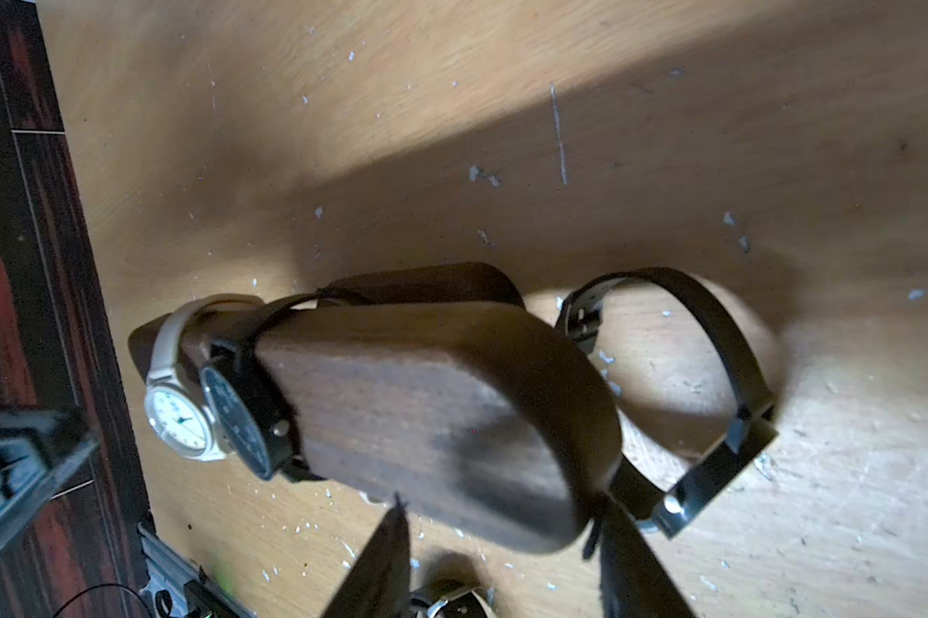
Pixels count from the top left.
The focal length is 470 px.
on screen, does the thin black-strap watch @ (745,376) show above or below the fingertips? above
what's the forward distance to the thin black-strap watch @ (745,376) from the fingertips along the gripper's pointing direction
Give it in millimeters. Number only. 31
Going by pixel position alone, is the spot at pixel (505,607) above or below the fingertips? below
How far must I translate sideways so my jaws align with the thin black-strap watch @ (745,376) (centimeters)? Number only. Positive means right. 6.2
